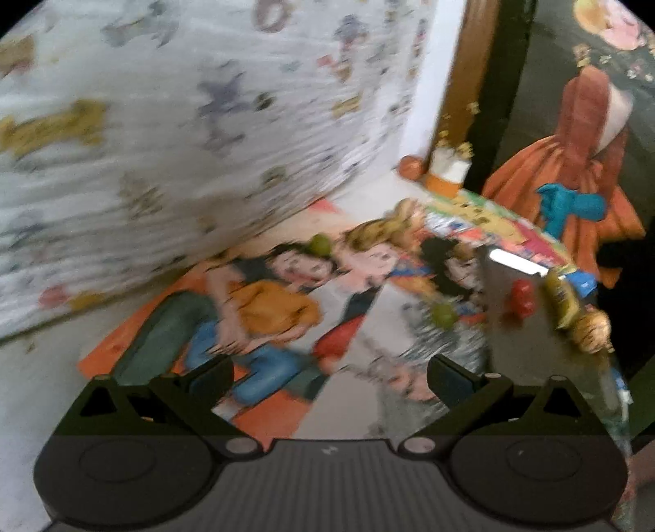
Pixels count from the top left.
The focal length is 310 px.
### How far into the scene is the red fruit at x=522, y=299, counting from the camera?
Around 12.5 inches.

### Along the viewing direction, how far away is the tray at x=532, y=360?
Approximately 10.6 inches.

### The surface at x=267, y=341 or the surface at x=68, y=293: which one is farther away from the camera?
I think the surface at x=267, y=341.

